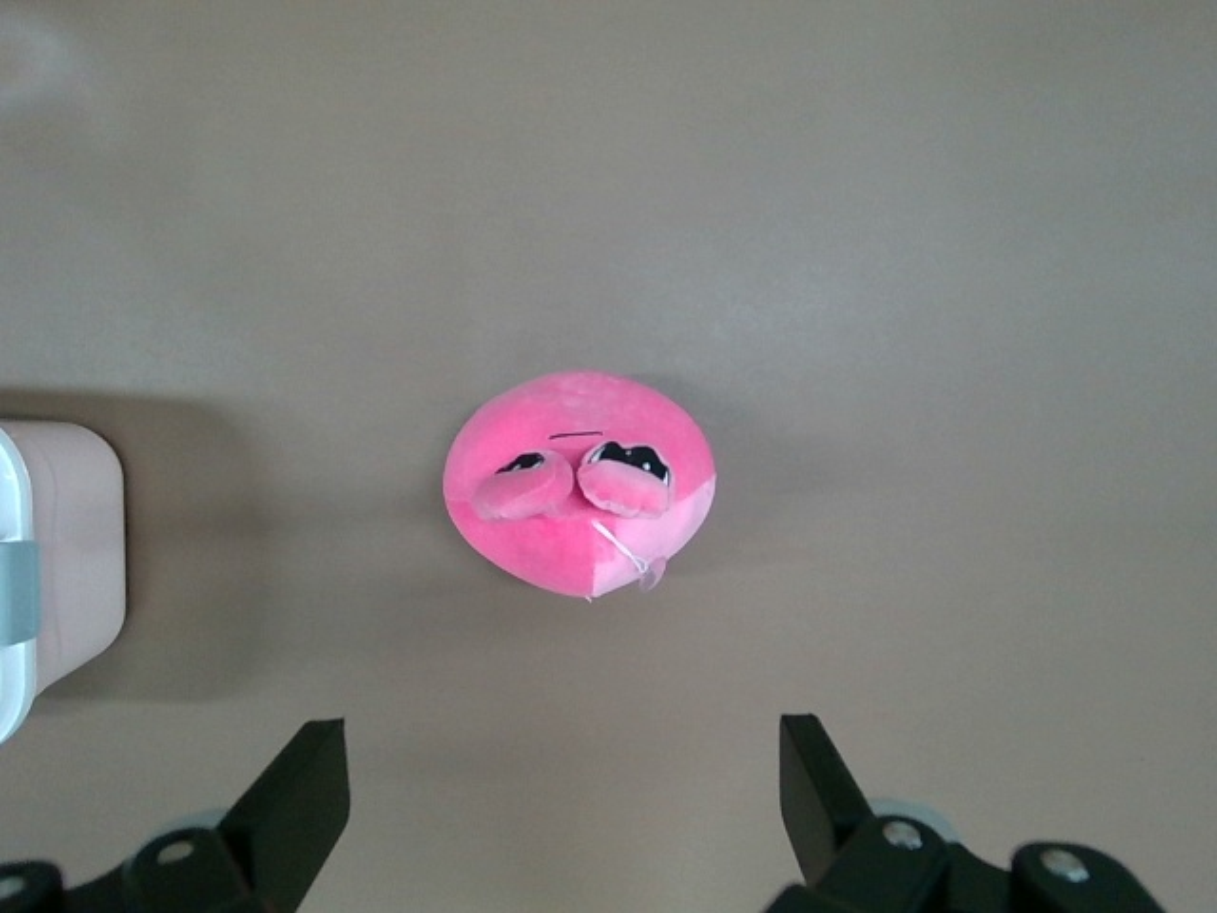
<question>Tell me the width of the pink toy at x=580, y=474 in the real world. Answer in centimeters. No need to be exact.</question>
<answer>17 centimeters or so.</answer>
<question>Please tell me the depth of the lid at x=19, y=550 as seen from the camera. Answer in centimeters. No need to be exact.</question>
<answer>46 centimeters.</answer>
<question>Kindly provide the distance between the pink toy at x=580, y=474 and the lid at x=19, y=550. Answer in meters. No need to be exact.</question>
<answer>Estimated: 0.36 meters.</answer>
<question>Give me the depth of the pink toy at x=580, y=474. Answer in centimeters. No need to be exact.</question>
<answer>Roughly 43 centimeters.</answer>
